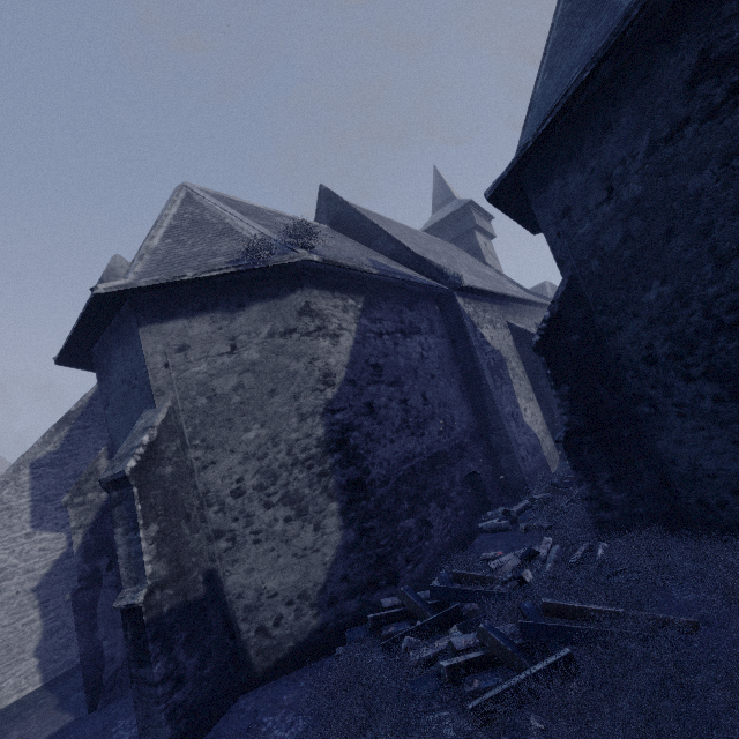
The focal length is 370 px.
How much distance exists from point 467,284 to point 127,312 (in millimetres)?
9425

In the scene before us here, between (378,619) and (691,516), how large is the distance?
5.36 meters

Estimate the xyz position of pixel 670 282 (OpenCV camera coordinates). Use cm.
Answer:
(429, -124, 527)

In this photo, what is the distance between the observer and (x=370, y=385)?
27.0ft

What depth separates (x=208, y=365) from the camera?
281 inches

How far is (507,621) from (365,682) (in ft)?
7.16

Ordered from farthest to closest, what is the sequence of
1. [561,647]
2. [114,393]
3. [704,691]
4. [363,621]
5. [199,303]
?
[114,393], [199,303], [363,621], [561,647], [704,691]

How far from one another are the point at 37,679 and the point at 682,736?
43.9 feet

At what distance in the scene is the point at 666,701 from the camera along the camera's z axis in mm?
3447

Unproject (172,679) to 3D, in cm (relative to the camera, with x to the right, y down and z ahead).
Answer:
(-283, 446, 532)

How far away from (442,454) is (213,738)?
6.69 meters

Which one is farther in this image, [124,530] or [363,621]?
[363,621]

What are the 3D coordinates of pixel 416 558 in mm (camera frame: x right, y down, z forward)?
(943, 3806, 7449)

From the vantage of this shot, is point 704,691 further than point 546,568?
No

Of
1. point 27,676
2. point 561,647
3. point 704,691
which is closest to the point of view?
point 704,691

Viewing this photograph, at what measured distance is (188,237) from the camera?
8.39m

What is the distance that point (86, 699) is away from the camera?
718 centimetres

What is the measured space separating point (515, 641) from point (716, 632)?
2278mm

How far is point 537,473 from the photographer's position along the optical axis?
39.4 feet

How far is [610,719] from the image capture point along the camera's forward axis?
3.37 metres

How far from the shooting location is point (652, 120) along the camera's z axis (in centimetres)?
489

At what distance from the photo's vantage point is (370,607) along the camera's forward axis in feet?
21.9

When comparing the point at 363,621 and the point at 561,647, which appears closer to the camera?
the point at 561,647
